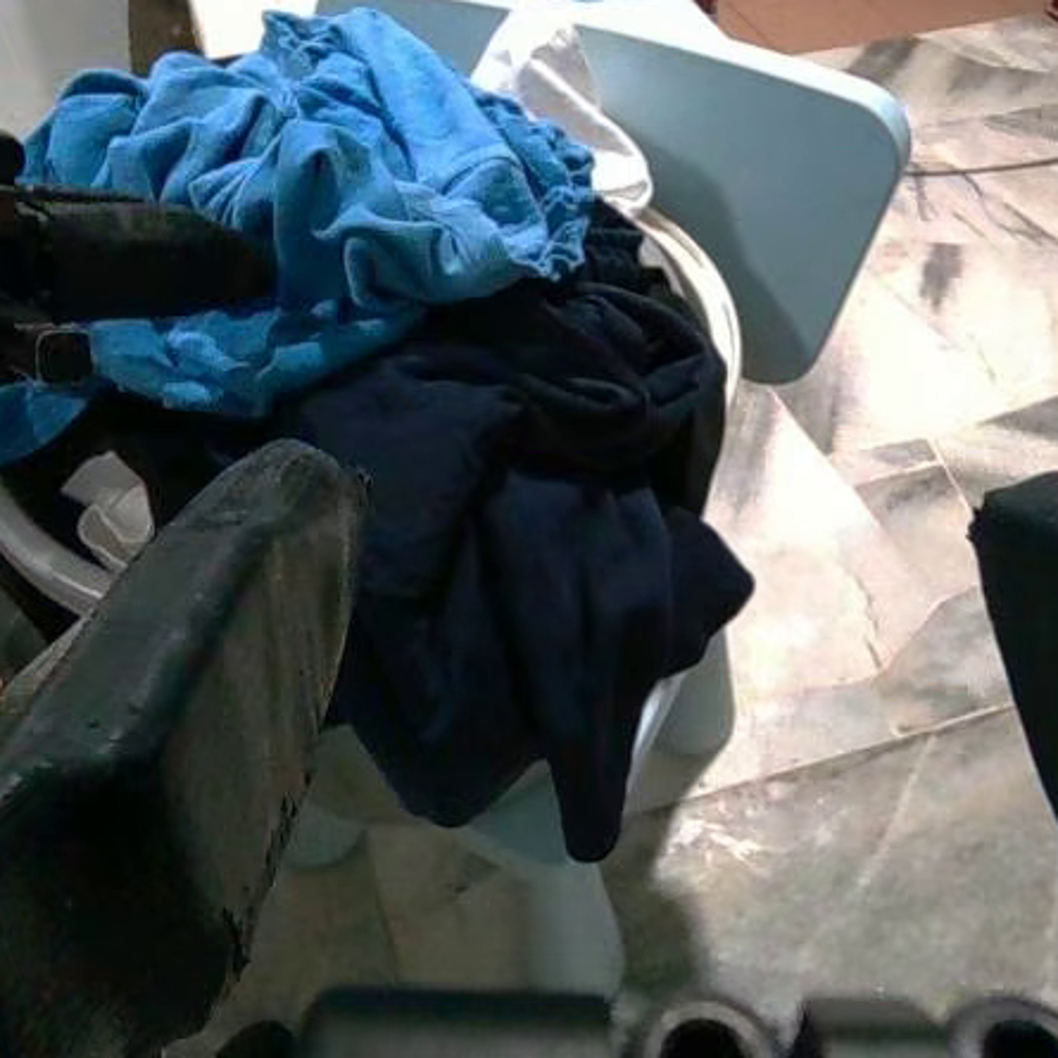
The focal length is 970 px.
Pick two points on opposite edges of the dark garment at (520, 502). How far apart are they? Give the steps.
Physical size ≈ 20.0 cm
Edges: (491, 300), (573, 855)
Size in pixels = √((573 - 491)² + (855 - 300)²) = 561 px
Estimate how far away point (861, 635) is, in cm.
104.0
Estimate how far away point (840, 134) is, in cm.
49.2
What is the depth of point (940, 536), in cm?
113.1
